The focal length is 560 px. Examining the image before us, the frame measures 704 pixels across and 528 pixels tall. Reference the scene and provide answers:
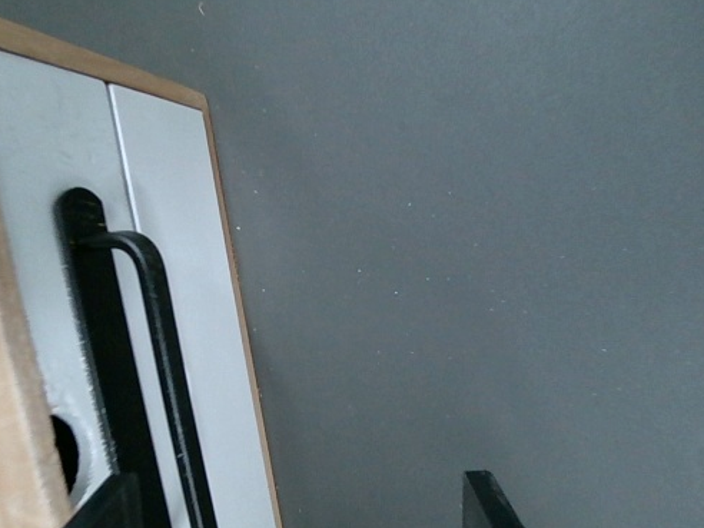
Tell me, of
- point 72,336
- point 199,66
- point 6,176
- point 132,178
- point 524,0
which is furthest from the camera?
point 199,66

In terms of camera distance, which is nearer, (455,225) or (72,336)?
(72,336)

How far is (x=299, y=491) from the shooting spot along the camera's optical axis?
1.356 feet

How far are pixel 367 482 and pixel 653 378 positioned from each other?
0.684ft

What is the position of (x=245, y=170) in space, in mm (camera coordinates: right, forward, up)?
(-74, 389, 64)

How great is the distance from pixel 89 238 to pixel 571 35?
0.293 m

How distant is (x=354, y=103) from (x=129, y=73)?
14.1cm

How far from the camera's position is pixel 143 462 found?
9.73 inches

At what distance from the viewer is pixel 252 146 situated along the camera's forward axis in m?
0.386

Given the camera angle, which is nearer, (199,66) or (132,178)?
(132,178)

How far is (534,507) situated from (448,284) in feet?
0.557

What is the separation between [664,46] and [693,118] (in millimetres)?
45

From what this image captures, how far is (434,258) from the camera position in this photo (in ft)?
1.224

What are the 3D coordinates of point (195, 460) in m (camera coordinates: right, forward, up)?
(-0.072, 0.246, -0.090)

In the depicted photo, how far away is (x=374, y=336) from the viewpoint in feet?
1.270

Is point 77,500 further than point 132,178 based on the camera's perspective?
No

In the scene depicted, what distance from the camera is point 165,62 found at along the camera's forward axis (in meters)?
0.390

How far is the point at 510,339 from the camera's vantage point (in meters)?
0.370

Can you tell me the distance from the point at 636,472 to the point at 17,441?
1.194 feet

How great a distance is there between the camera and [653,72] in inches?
13.21

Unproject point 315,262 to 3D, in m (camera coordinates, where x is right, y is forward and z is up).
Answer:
(-0.026, 0.388, 0.001)

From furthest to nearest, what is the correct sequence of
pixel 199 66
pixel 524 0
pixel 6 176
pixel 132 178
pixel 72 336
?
pixel 199 66, pixel 524 0, pixel 132 178, pixel 72 336, pixel 6 176

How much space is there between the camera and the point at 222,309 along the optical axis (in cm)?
36.7
